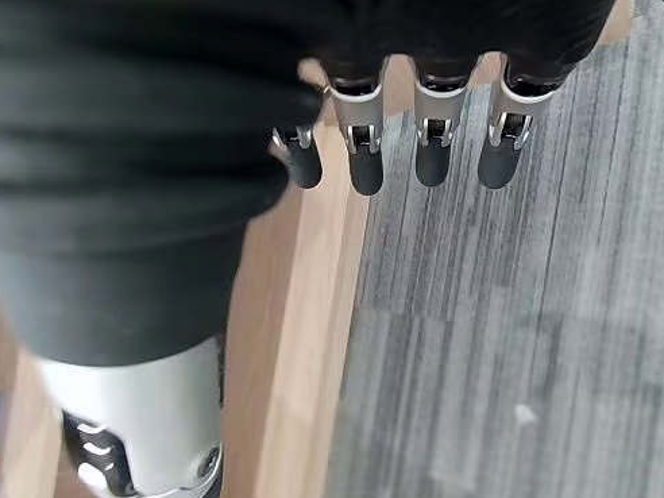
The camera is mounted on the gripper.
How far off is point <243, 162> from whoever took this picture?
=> 6.2 centimetres
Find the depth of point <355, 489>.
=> 72.7 centimetres
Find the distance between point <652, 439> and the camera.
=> 49.8 centimetres
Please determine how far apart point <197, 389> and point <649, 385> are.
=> 62.5 centimetres
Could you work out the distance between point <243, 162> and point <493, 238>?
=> 65.6 centimetres
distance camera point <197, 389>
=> 7.3 centimetres
